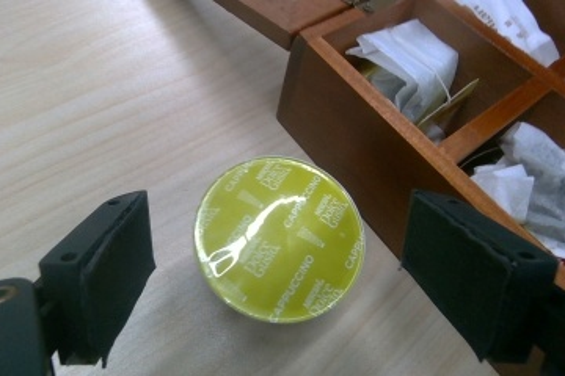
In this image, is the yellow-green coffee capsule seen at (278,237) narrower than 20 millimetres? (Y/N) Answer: N
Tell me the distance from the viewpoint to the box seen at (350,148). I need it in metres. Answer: In camera coordinates, the box seen at (350,148) has a depth of 0.130 metres.
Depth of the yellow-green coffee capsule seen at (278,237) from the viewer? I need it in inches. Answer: The distance between the lens and the yellow-green coffee capsule seen at (278,237) is 4.0 inches.
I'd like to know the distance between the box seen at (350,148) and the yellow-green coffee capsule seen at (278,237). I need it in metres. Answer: Measured point to point, the box seen at (350,148) and the yellow-green coffee capsule seen at (278,237) are 0.051 metres apart.
